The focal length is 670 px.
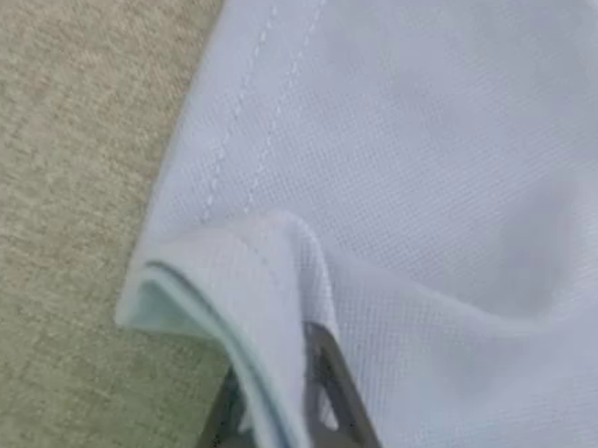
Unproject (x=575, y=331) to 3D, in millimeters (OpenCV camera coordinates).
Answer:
(53, 21, 129)

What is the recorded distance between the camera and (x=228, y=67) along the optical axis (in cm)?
12.9

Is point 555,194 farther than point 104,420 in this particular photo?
Yes

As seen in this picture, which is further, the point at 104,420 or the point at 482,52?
the point at 482,52

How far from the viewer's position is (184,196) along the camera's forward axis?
11.9cm

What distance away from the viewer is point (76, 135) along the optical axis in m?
0.120

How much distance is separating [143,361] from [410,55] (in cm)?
8.0

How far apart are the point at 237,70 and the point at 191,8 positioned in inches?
0.63

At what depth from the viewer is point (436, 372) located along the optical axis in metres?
0.120

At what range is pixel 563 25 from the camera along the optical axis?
0.144m

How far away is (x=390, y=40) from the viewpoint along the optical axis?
13.8 cm

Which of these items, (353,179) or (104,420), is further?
(353,179)

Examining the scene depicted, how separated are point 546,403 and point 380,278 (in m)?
0.041

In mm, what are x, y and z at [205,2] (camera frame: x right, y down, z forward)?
(-19, -43, 134)

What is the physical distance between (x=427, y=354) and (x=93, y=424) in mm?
60

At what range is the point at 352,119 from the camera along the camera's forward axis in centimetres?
13.3

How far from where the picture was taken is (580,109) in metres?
0.143

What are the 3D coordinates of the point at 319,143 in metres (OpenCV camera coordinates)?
(0.004, -0.015, 0.130)

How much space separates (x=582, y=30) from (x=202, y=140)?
83 mm

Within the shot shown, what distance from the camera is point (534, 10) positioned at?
144 millimetres

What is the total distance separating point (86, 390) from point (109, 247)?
25 mm
